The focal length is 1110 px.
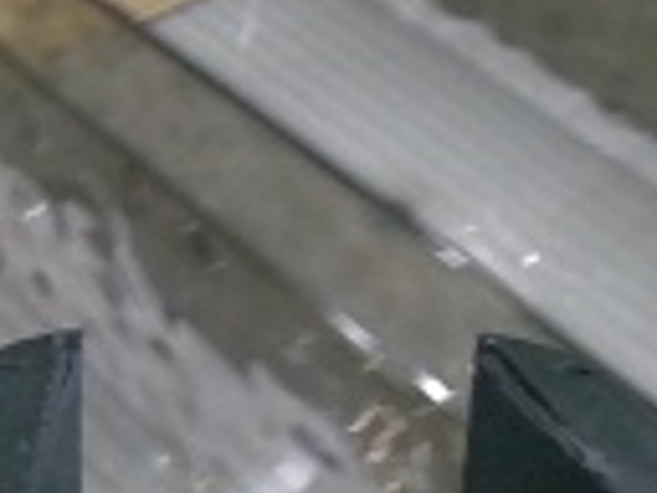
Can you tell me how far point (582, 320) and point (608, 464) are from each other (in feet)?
0.805

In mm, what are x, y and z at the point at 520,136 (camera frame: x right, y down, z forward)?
(60, -35, 374)

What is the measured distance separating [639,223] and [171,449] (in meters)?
0.169

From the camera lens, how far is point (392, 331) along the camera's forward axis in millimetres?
235

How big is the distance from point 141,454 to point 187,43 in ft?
0.565

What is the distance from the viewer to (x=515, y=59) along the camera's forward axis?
392mm

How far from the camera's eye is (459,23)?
0.403 m

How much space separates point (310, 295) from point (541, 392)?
0.114 meters

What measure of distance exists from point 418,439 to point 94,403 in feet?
0.329

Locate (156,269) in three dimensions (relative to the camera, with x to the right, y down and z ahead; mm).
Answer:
(-37, 5, 233)

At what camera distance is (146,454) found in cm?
25.7

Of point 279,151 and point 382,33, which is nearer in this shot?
point 279,151

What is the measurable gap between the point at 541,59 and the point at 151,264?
0.653 ft

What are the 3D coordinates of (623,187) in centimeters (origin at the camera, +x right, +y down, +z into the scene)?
(9.0, -1.7, 36.5)

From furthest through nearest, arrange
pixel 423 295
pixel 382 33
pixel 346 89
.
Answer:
pixel 382 33, pixel 346 89, pixel 423 295

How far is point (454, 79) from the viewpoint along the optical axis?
389 millimetres

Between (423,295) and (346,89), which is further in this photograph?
(346,89)

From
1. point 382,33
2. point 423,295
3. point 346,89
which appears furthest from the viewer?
point 382,33

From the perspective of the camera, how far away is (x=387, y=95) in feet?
1.241

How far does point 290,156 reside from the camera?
0.236 m

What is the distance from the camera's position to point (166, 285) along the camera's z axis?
0.231 m

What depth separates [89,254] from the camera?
249 millimetres
